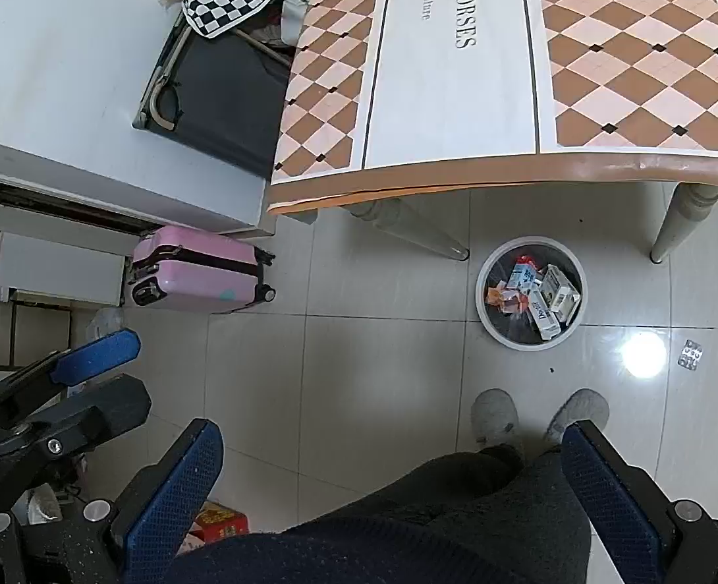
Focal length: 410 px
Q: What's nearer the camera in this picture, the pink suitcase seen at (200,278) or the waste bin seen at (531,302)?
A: the waste bin
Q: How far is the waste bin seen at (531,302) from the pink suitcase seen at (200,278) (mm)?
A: roughly 1006 mm
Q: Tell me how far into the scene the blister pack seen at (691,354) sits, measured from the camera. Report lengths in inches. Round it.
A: roughly 30 in
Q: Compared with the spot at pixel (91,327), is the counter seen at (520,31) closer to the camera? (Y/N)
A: Y
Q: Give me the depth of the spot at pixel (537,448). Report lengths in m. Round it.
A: roughly 0.96 m
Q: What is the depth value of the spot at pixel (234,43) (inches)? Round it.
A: roughly 43 in
